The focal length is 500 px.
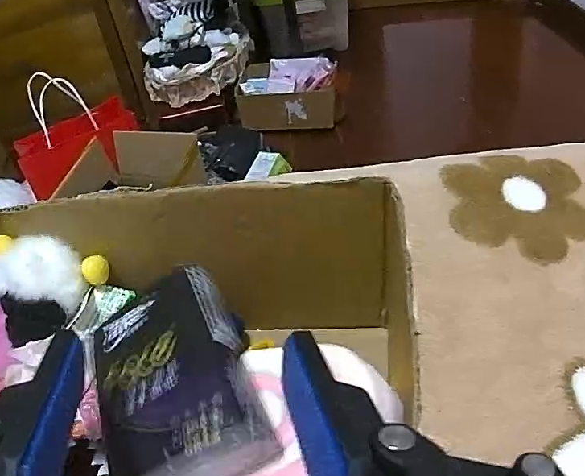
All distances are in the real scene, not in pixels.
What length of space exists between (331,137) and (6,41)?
0.946 meters

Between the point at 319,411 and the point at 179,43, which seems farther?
the point at 179,43

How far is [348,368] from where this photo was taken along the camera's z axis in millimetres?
133

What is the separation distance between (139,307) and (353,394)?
0.274ft

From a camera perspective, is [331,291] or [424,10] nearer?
[331,291]

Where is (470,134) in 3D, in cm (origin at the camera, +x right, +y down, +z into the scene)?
(46.0, -25.2, 118.8)

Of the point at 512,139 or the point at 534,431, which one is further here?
the point at 512,139

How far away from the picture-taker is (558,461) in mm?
208

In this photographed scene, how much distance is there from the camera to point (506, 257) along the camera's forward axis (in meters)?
0.303

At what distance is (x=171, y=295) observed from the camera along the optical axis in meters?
0.149

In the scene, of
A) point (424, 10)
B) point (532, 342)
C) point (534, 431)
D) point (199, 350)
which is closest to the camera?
point (199, 350)

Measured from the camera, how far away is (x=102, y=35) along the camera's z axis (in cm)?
113.2

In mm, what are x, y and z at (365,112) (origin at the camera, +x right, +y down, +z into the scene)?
(201, -326, 1279)

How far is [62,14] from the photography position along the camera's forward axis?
44.44 inches

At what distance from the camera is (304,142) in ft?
3.938

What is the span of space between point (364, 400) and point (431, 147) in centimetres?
114.5

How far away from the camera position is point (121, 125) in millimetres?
817

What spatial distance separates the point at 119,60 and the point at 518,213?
114.1 cm

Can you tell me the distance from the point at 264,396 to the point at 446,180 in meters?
0.269

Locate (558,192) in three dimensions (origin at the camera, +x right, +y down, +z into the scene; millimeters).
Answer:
(201, -31, 332)

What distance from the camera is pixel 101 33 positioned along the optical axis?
3.702 feet

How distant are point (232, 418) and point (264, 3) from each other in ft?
4.643

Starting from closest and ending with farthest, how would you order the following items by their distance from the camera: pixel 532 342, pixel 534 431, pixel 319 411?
1. pixel 319 411
2. pixel 534 431
3. pixel 532 342
